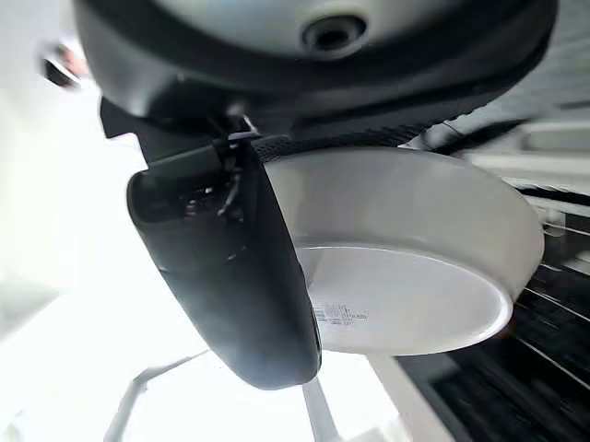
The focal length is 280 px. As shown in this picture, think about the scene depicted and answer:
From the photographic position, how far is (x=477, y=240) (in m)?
0.115

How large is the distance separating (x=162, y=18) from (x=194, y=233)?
0.116 ft

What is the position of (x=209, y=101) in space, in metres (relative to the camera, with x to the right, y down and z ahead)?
(-0.015, -0.023, 0.049)

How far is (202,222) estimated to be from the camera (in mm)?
56

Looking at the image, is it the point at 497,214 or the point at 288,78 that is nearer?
the point at 288,78

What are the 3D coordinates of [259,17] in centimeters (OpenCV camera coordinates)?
(-0.5, -3.1, 4.0)

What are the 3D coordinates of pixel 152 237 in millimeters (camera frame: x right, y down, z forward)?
(-29, 1, 57)

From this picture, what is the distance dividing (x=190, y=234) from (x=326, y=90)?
3.8 cm

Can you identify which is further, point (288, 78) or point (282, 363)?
point (282, 363)

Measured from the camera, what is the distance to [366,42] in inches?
1.77

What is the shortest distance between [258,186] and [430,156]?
0.082 metres

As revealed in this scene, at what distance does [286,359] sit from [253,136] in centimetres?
5.8

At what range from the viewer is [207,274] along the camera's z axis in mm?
62

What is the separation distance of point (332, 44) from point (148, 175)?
45 mm

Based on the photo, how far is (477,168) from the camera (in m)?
0.115

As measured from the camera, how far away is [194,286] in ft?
0.208

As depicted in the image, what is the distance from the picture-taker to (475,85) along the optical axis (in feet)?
0.166

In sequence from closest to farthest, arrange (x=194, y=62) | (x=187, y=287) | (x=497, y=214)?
(x=194, y=62), (x=187, y=287), (x=497, y=214)

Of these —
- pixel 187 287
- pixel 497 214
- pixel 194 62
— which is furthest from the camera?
pixel 497 214

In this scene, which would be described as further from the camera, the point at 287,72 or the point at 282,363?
the point at 282,363

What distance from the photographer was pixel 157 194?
0.060 meters

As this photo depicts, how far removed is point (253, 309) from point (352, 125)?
0.047 meters

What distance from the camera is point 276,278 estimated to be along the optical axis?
0.066 metres
